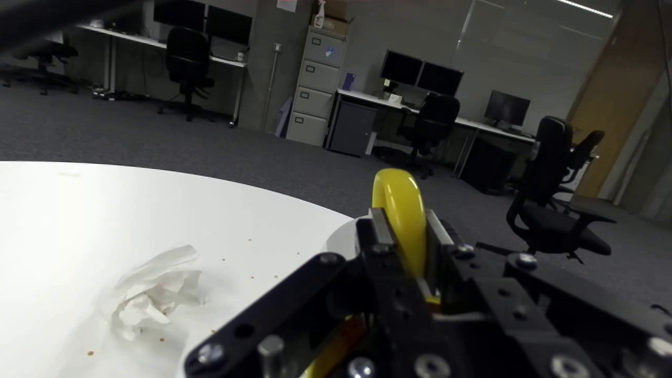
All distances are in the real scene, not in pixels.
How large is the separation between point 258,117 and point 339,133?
1025mm

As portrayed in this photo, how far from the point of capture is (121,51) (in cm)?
423.5

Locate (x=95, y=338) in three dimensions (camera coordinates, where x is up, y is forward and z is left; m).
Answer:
(-0.144, 0.344, 0.225)

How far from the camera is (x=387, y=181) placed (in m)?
0.167

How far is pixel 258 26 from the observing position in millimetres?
4089

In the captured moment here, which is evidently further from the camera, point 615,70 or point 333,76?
point 615,70

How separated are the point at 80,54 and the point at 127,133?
5.859 ft

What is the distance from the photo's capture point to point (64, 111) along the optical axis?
3.264m

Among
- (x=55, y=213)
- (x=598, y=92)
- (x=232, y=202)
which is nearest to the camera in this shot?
(x=55, y=213)

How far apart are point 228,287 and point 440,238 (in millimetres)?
385

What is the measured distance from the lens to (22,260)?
1.366 feet

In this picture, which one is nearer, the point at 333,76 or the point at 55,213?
the point at 55,213

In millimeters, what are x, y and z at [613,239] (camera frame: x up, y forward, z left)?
(-540, 3786, -2977)

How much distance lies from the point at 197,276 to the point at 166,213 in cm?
21.6

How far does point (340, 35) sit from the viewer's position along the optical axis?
13.238 feet

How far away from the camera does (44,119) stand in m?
2.943

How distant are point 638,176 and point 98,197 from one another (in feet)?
21.561

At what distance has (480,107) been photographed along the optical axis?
4837 mm

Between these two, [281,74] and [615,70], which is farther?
[615,70]

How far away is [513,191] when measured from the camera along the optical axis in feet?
15.830

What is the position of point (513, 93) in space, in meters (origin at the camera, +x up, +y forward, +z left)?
(1.268, 4.807, -2.441)

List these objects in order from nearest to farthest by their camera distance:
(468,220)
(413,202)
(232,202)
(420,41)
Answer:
(413,202)
(232,202)
(468,220)
(420,41)

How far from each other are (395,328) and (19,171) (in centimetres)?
74.7
